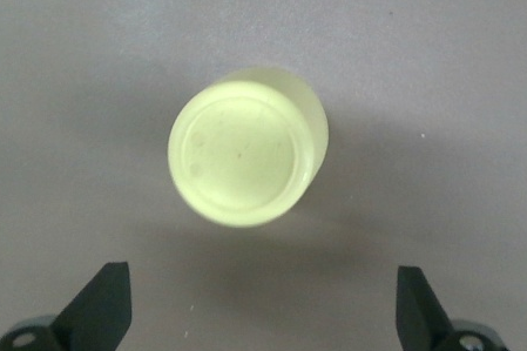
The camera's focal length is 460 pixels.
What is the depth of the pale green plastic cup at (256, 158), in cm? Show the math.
True size ~ 5.4 cm
Endpoints: (211, 85), (287, 209)
Size in pixels = sqrt((287 - 211)**2 + (209 - 85)**2) = 145 px
Depth = focal length * true size / size in pixels = 460 * 5.4 / 145 = 17.1 cm
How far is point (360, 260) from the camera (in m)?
0.252
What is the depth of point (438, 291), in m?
0.252
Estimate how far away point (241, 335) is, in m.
0.255
